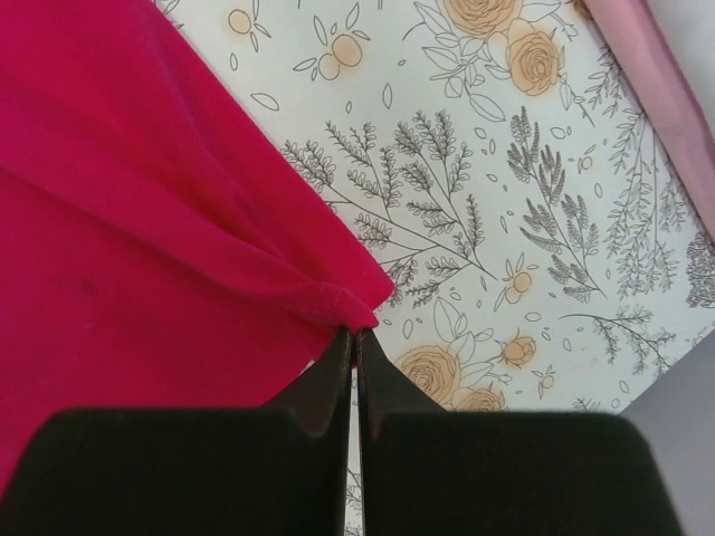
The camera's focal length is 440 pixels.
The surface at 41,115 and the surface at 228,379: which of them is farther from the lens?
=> The surface at 228,379
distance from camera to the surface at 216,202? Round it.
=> 17 centimeters
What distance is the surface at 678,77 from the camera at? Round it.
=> 19 centimeters
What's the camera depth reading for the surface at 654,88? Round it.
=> 20 centimeters
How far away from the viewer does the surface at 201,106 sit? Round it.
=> 16 centimeters
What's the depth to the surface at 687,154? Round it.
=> 22 centimeters
